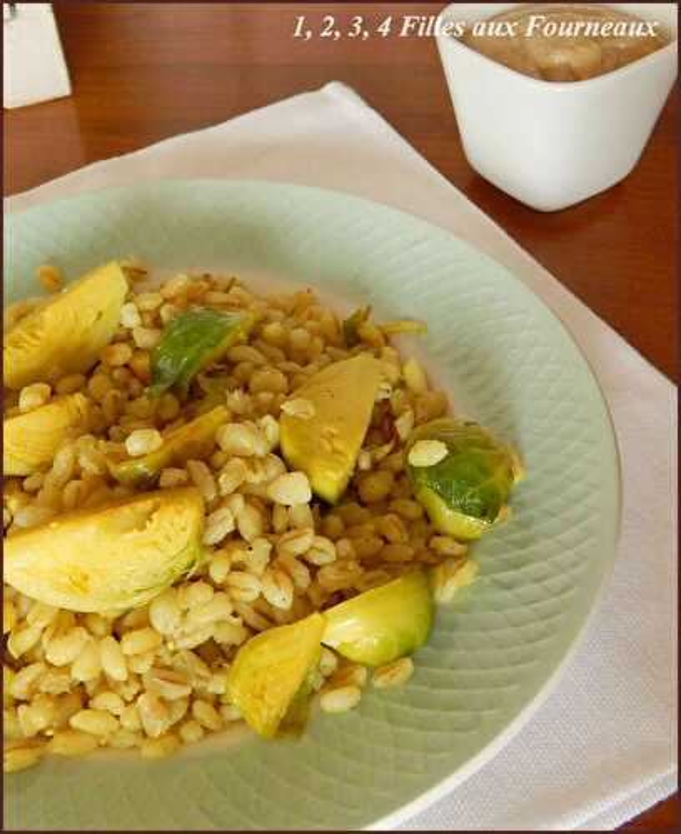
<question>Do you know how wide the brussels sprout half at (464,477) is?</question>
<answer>about 1 inch</answer>
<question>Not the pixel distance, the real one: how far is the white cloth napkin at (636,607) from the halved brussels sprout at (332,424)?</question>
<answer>about 4 inches</answer>
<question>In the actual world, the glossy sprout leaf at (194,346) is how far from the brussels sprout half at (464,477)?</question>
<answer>about 3 inches</answer>
